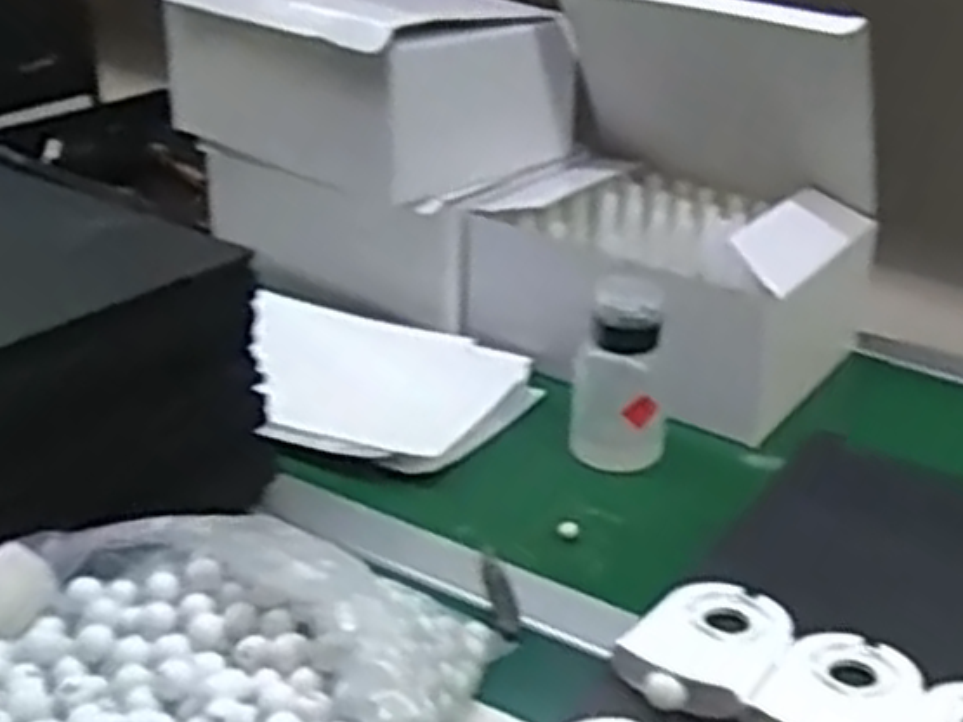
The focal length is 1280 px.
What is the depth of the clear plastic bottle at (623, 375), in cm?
82.4
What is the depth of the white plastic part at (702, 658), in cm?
53.4
